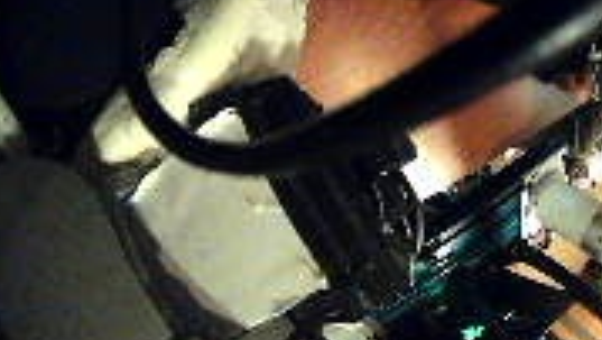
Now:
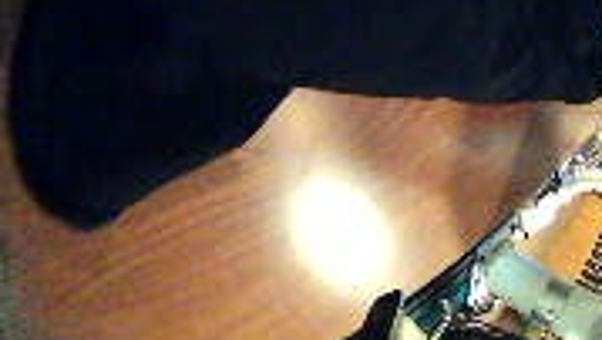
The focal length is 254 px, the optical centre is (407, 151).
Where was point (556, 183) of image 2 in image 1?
out of view
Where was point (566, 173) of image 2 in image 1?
out of view
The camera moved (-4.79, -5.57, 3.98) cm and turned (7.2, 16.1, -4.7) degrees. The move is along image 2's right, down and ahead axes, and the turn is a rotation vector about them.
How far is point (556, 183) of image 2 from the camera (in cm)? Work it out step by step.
Match in image 1: out of view, so can't triangulate
Estimated depth ≈ 92.3 cm
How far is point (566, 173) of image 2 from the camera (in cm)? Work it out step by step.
Match in image 1: out of view, so can't triangulate
Estimated depth ≈ 96.9 cm
